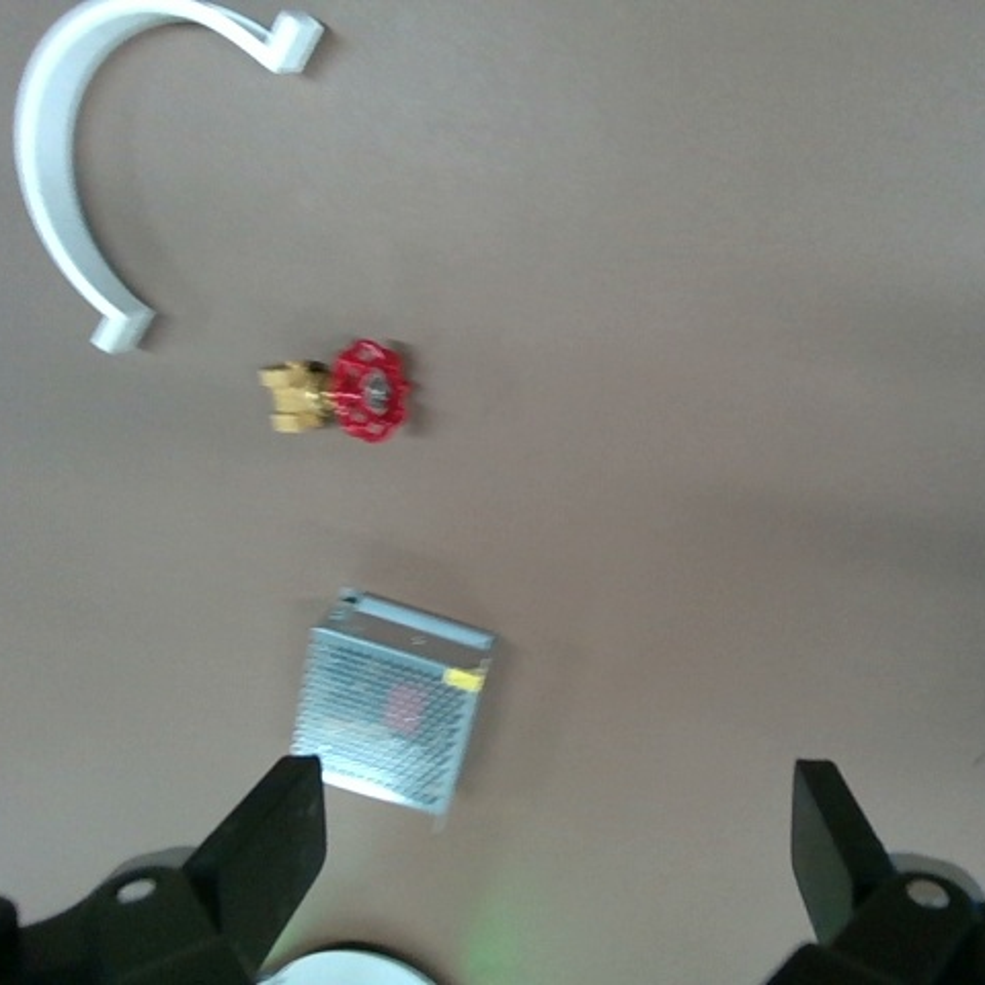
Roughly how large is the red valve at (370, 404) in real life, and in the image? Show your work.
Real span ≈ 5.0 cm
Edges: (370, 341), (370, 442)
Apparent span = 442 − 341 = 101 px
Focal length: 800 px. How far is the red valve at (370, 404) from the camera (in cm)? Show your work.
Depth = focal length × real span / apparent span = 800 × 5.0 / 101 = 39.6 cm
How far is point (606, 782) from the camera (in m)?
0.52
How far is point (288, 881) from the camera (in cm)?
13.4
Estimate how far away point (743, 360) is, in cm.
41.0
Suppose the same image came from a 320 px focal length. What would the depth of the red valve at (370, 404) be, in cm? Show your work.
Depth = focal length × real span / apparent span = 320 × 5.0 / 101 = 15.8 cm
